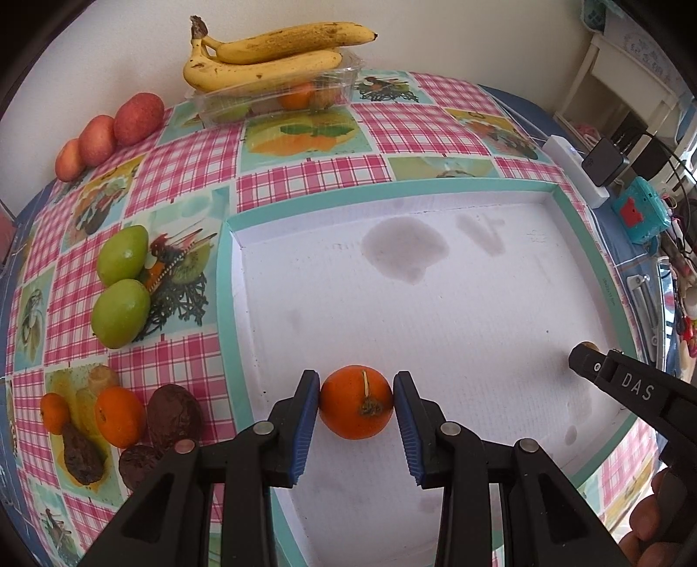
Q1. The spot at (237, 437) closer than 6 inches to the lens?
A: No B: Yes
A1. B

Q2. Estimate the distance from the camera to the spot at (381, 510).
A: 6.8 inches B: 4.6 inches
A2. B

Q3. depth of the spot at (224, 303)
A: 2.5 inches B: 5.1 inches C: 7.2 inches D: 3.5 inches
A3. B

Q4. Depth of the spot at (404, 147) minus depth of the spot at (409, 481)?
A: 3.3 inches B: 0.8 inches C: 1.6 inches D: 6.5 inches
A4. A

Q5. Checking: how far is the spot at (363, 320) from my camera right now?
A: 6.1 inches B: 3.1 inches C: 12.0 inches
A5. A

